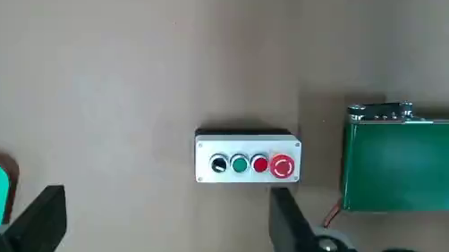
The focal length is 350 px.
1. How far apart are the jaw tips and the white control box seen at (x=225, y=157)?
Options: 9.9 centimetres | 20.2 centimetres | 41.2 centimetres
41.2 centimetres
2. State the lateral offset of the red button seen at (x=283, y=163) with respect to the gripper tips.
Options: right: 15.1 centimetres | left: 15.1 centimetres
right: 15.1 centimetres
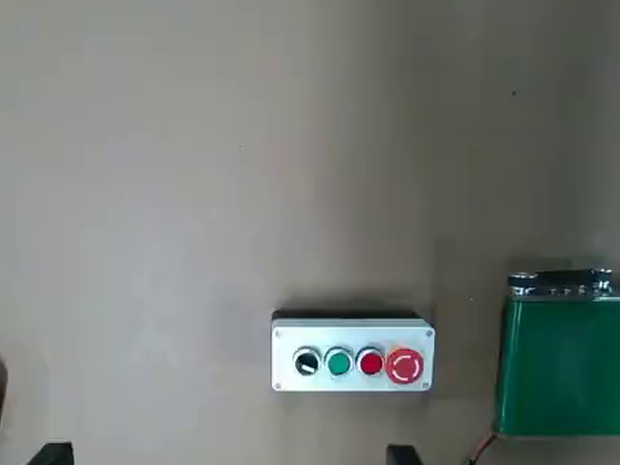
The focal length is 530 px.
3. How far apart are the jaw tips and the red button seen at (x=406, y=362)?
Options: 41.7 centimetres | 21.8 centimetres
41.7 centimetres
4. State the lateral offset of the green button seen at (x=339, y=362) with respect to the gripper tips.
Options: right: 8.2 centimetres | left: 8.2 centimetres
right: 8.2 centimetres
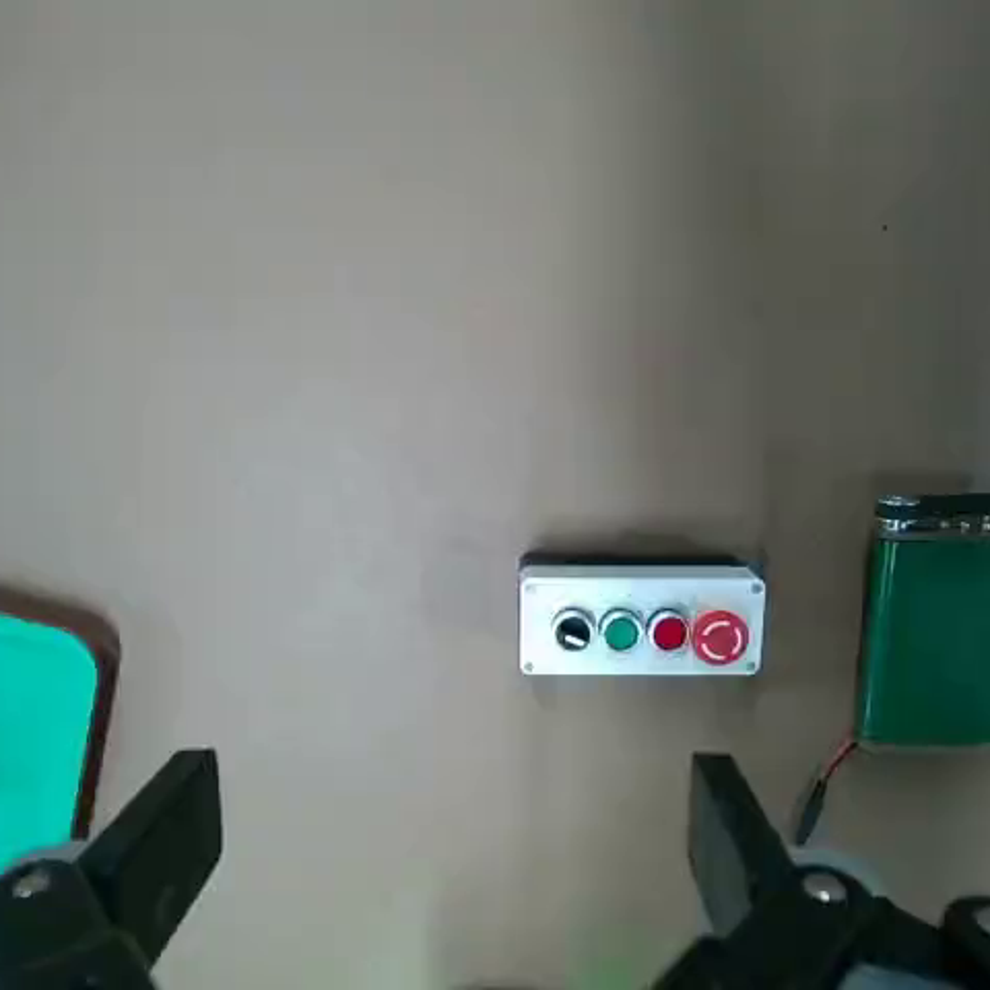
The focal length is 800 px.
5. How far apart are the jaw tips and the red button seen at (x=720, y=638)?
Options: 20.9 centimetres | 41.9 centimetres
41.9 centimetres
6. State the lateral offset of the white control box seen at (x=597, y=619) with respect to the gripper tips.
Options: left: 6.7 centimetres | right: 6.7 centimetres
right: 6.7 centimetres
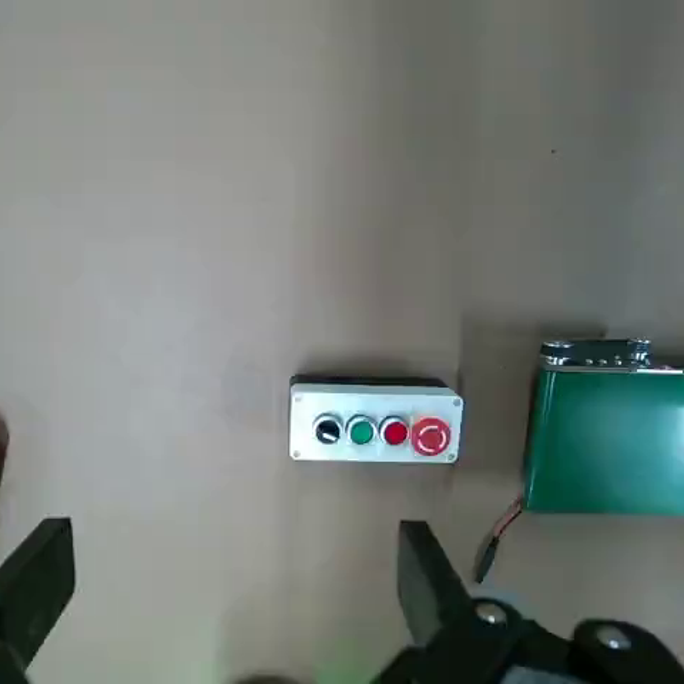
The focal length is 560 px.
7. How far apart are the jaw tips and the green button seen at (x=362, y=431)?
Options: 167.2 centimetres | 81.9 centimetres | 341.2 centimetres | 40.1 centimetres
40.1 centimetres
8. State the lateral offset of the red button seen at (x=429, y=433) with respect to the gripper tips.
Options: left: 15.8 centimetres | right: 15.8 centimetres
right: 15.8 centimetres
